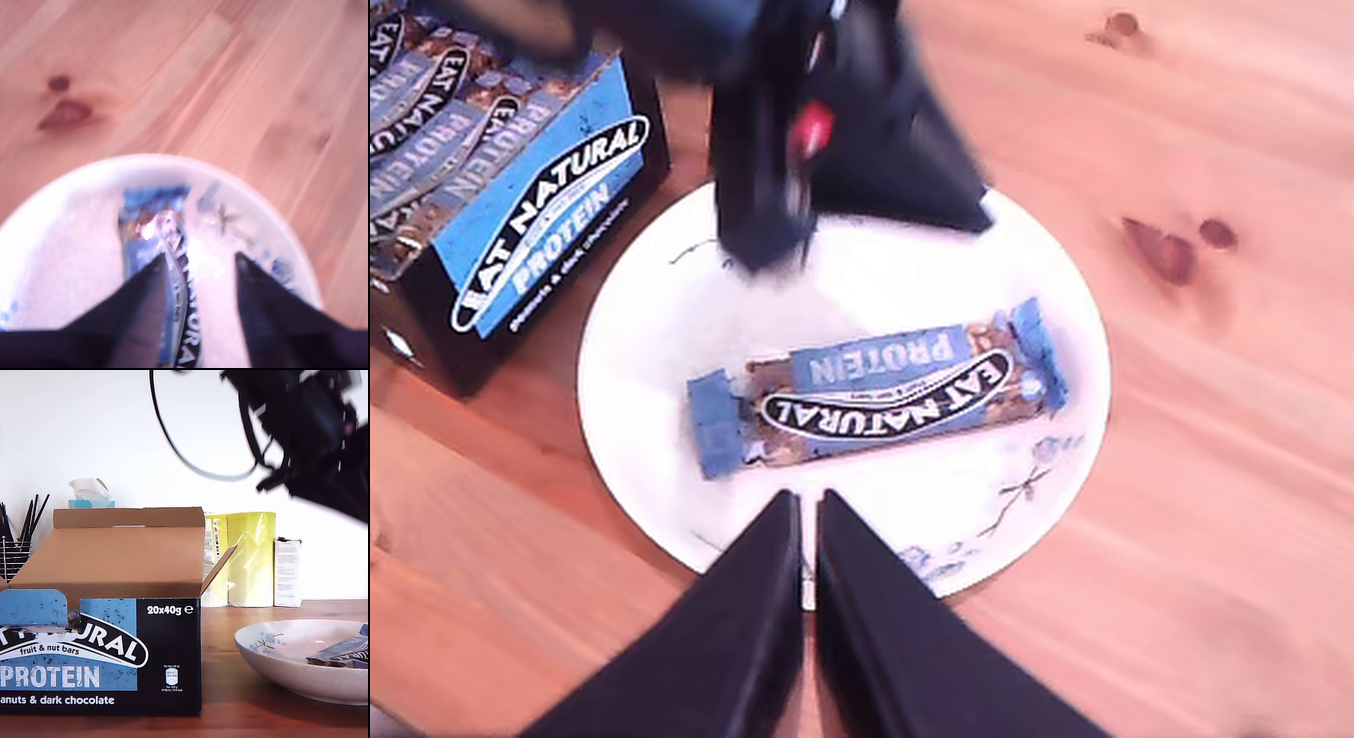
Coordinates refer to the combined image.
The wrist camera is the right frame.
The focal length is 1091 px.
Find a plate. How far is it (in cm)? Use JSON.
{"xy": [943, 497], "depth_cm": 39.7}
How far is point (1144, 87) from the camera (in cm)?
51.7
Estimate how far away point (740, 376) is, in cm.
42.5
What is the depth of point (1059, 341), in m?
0.414
